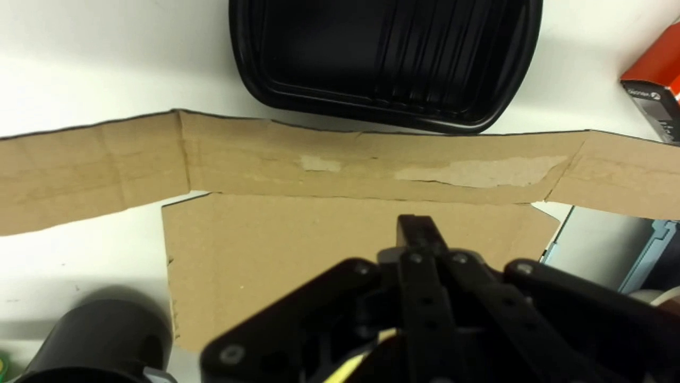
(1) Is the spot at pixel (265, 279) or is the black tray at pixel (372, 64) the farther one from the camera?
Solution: black tray at pixel (372, 64)
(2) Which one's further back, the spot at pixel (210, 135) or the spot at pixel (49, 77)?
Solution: spot at pixel (49, 77)
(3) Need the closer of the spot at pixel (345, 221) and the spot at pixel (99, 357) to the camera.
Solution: spot at pixel (345, 221)
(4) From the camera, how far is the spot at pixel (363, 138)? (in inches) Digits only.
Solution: 7.7
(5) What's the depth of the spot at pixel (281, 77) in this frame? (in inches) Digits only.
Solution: 13.2
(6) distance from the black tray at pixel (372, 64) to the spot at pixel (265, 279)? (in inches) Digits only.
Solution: 8.1
